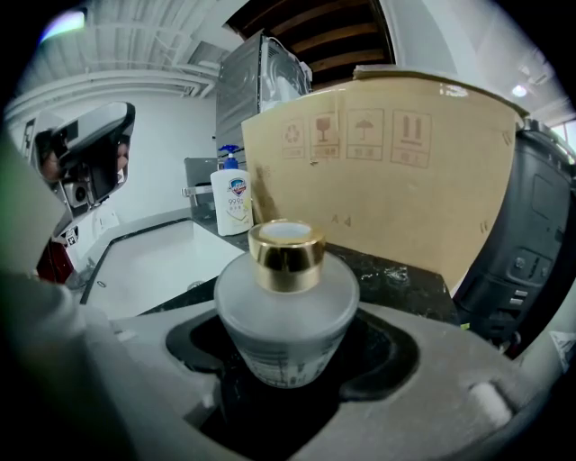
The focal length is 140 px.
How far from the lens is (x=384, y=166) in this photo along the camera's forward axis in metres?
0.148

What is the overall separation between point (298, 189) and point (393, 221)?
0.173 m

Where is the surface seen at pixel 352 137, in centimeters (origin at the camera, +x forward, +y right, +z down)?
(15.7, 8.7, -12.7)

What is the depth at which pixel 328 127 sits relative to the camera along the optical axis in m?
0.171

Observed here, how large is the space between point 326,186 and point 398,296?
7.36 inches

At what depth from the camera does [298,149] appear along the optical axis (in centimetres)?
21.9

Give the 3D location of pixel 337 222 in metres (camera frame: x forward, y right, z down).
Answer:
(0.231, 0.085, -0.011)

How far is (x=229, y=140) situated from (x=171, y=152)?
1640 millimetres

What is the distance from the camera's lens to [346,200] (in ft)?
0.669

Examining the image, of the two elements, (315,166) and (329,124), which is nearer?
(329,124)

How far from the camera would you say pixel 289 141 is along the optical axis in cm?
22.3

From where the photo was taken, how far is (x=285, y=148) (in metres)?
0.235

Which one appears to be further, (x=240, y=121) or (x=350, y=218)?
(x=240, y=121)

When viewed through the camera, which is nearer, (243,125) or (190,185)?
(243,125)

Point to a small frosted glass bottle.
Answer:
[286,307]

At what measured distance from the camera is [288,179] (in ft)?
0.865

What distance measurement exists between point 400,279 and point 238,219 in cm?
31.8

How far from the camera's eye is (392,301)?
115 millimetres
